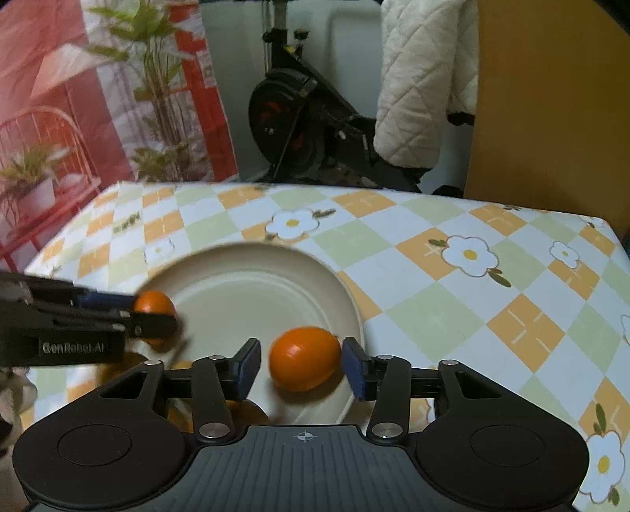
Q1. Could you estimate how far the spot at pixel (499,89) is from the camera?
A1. 29cm.

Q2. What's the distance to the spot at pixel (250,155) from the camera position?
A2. 144cm.

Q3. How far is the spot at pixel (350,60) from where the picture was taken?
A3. 101cm.

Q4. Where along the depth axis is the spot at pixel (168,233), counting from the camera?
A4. 34cm.

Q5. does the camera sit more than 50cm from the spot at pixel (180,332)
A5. No.

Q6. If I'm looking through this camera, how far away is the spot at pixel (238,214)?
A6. 34cm.

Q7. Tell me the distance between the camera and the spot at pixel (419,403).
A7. 16cm.

